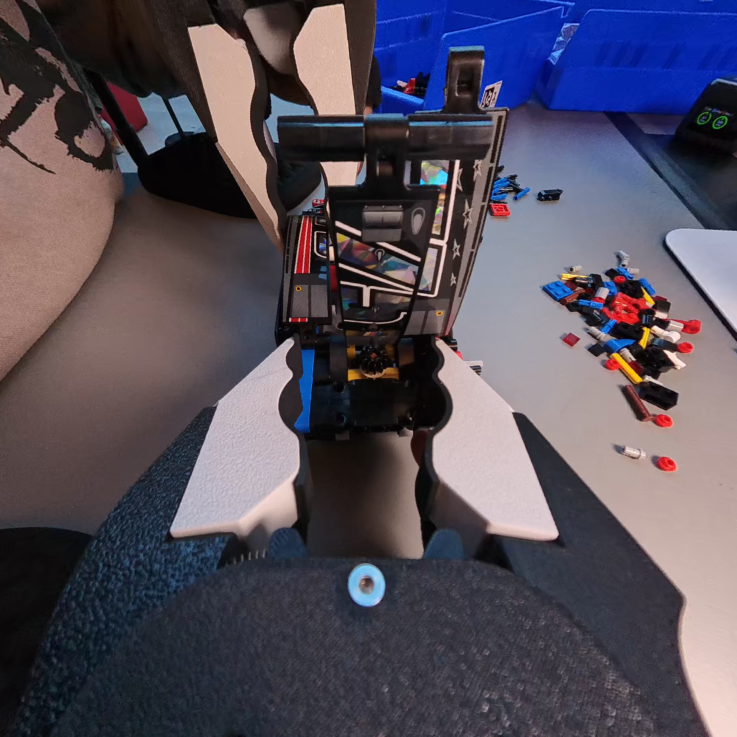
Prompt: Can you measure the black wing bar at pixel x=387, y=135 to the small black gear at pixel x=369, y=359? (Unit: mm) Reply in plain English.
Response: Measured in 3D, the distance from the black wing bar at pixel x=387, y=135 to the small black gear at pixel x=369, y=359 is 83 mm.

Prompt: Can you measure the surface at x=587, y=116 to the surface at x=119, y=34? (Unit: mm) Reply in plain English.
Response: Measured in 3D, the distance from the surface at x=587, y=116 to the surface at x=119, y=34 is 577 mm.

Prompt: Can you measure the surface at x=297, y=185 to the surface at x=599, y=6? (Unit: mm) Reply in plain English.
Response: Measured in 3D, the distance from the surface at x=297, y=185 to the surface at x=599, y=6 is 635 mm.

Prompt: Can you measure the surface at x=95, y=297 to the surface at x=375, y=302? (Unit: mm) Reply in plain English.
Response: Measured in 3D, the distance from the surface at x=95, y=297 to the surface at x=375, y=302 is 248 mm.

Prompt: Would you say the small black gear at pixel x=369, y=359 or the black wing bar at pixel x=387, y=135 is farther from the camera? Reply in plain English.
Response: Comparing how far the small black gear at pixel x=369, y=359 and the black wing bar at pixel x=387, y=135 are from the camera, the farther is the small black gear.

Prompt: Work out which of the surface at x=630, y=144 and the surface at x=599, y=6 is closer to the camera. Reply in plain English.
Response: In the depth comparison of the surface at x=630, y=144 and the surface at x=599, y=6, the closer one is the surface at x=630, y=144.

